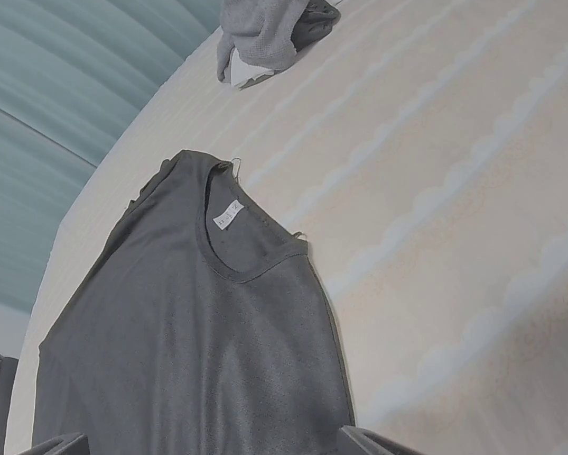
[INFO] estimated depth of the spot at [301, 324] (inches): 7
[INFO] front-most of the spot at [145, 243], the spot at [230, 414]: spot at [230, 414]
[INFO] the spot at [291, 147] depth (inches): 11
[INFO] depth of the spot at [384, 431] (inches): 5
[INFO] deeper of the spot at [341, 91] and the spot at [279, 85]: spot at [279, 85]
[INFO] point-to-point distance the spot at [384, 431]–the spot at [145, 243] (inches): 14
